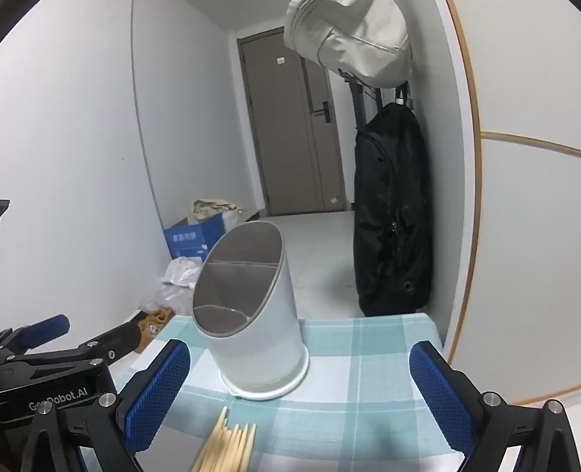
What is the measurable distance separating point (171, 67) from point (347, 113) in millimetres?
1563

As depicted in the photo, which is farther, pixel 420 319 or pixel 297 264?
pixel 297 264

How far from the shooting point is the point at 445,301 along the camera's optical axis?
1.197 feet

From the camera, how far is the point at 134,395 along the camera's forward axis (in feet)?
0.203

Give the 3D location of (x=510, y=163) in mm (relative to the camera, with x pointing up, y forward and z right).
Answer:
(101, 234, 270)

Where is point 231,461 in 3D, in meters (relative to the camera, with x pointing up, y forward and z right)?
(-0.212, 0.178, -0.061)

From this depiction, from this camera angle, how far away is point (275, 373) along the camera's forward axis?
25.0 cm

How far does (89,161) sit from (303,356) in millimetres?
1261

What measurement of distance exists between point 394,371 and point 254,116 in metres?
2.651

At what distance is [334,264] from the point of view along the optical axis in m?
1.494

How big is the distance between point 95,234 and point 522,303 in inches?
56.85

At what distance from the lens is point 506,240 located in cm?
26.4

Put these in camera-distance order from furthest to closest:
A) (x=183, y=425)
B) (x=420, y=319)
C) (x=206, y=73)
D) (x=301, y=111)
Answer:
1. (x=301, y=111)
2. (x=206, y=73)
3. (x=420, y=319)
4. (x=183, y=425)

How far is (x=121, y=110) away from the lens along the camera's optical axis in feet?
3.577

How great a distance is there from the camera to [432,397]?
74 millimetres

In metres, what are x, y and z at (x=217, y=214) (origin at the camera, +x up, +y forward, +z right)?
(0.132, 1.499, -0.428)

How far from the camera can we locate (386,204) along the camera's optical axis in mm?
427

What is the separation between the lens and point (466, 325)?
1.058 feet

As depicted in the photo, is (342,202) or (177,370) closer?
(177,370)

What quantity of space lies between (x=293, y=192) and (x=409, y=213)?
2274 mm

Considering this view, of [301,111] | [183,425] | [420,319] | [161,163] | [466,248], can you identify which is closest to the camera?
[183,425]

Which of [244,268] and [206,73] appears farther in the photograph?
[206,73]

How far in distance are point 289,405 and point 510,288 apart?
0.346m
